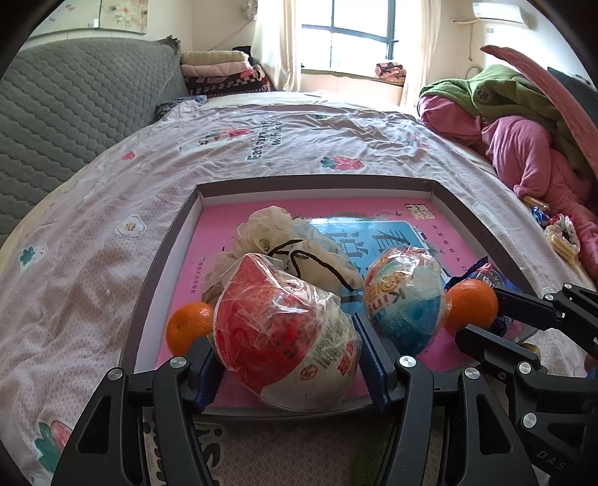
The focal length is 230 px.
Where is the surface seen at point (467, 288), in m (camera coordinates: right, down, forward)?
(0.103, 0.019, 0.110)

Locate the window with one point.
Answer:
(358,33)

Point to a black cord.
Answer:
(327, 266)

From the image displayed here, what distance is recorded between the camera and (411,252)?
0.123m

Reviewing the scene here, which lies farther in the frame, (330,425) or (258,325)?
(330,425)

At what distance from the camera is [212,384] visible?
75mm

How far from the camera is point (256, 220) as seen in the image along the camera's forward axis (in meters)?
0.146

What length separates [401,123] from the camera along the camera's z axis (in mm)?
600

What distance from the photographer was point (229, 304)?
83mm

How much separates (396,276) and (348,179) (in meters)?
0.173

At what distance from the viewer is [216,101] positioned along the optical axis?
1.058 metres

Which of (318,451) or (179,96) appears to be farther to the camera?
(179,96)

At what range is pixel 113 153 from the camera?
418 millimetres

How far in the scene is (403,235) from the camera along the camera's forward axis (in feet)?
0.697

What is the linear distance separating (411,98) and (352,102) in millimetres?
1833

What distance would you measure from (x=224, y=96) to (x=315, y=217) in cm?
171.2

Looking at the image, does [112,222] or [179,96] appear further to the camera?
[179,96]

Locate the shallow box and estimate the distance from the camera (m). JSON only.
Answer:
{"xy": [164, 272], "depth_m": 0.156}

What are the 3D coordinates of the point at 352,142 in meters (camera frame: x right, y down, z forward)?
(0.117, -0.232, 0.421)

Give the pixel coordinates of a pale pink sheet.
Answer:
(93, 261)

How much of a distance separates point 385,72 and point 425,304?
3016mm
